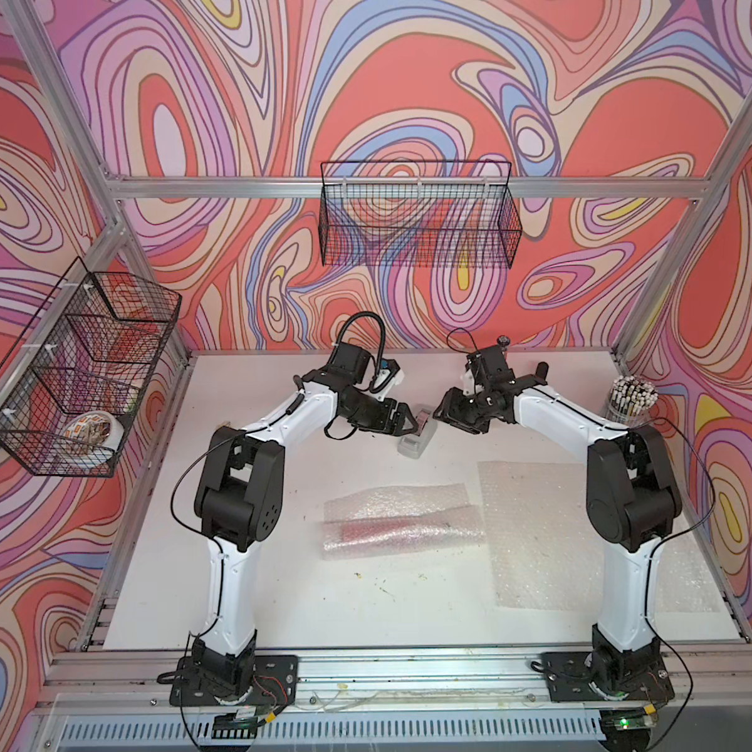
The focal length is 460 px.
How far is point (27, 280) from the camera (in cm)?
72.6
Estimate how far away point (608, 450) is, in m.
0.547
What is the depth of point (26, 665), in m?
0.713
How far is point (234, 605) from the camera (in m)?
0.605
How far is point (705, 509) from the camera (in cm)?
95.7
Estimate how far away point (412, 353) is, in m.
1.259
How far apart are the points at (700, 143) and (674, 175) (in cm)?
6.4
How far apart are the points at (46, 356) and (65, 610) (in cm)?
44.6
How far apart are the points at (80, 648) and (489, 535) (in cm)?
78.0
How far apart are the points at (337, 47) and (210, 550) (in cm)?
81.1
